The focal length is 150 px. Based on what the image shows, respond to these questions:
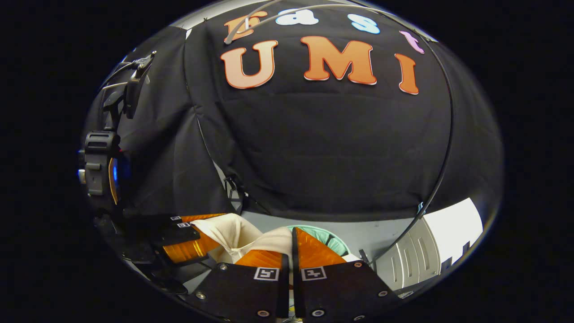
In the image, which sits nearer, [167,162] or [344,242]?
[167,162]

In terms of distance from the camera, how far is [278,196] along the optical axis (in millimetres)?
1005

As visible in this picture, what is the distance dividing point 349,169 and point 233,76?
878 mm

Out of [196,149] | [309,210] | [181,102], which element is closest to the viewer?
[181,102]

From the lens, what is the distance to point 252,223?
1.076 meters

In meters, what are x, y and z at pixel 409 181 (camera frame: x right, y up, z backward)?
(0.840, -0.130, -0.719)

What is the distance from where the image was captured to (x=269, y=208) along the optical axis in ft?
3.585

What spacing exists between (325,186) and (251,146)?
53.2 centimetres

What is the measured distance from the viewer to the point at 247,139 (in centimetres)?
80.7

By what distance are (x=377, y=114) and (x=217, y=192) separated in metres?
1.095

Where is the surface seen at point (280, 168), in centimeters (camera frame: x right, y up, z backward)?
(-4.4, -2.8, -87.1)

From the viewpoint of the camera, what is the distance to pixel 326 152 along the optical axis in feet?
2.465

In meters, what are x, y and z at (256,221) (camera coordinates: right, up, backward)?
(-0.262, -0.533, -1.087)

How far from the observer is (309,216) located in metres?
1.035

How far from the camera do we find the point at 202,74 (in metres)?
0.536

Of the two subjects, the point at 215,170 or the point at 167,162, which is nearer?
the point at 167,162

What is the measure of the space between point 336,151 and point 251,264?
0.742m

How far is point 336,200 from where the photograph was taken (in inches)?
36.27

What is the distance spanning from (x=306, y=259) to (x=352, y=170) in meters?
0.788

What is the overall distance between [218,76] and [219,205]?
0.951 m

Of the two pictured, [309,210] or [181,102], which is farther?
[309,210]

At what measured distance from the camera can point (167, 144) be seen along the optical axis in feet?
1.869

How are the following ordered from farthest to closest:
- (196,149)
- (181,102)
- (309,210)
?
1. (309,210)
2. (196,149)
3. (181,102)
